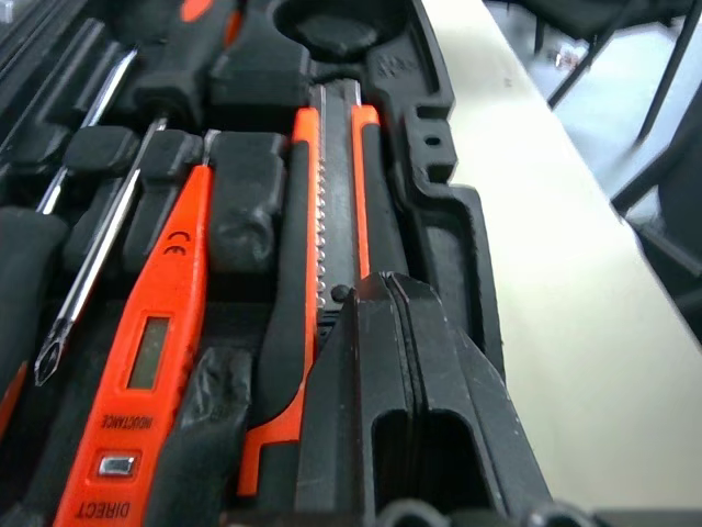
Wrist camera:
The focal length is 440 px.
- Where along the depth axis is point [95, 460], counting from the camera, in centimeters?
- 7.2 centimeters.
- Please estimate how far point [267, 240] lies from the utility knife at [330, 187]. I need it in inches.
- 0.9 inches.
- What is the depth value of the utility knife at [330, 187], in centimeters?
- 11.7 centimeters.
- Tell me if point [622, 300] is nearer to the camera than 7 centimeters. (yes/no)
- No.
